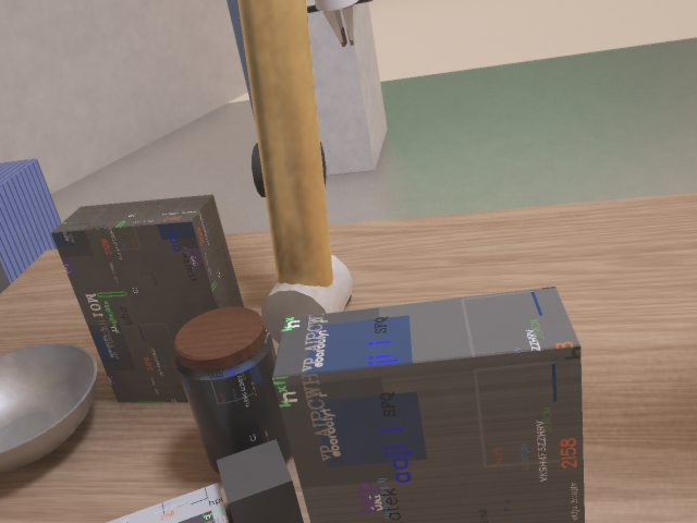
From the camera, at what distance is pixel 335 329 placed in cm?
43.3

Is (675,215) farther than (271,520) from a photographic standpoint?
Yes

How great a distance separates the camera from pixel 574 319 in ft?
2.553

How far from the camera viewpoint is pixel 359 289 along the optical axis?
906 millimetres

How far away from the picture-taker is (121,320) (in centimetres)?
71.8

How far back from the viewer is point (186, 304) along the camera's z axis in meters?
0.692

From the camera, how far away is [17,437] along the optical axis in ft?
2.439

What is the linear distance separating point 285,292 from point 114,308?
7.21 inches

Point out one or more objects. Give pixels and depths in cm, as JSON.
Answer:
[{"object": "bowl", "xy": [8, 410], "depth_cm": 78.2}, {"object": "cube", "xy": [259, 486], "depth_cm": 56.2}, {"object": "box", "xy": [146, 284], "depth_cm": 68.9}, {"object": "jar", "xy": [231, 381], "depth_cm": 58.8}]

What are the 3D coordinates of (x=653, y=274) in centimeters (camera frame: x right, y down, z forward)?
(33.8, 1.4, 83.0)

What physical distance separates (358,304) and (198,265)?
261 millimetres

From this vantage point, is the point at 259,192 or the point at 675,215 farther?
the point at 675,215

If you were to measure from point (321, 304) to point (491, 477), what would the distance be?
268 millimetres

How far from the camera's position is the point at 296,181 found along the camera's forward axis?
2.024 ft

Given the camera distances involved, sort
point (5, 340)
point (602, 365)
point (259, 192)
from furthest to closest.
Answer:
1. point (5, 340)
2. point (259, 192)
3. point (602, 365)

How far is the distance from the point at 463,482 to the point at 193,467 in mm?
322

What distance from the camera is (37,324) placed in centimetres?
96.4

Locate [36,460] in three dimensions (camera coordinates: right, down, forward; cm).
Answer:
(-30.2, 19.3, 68.8)
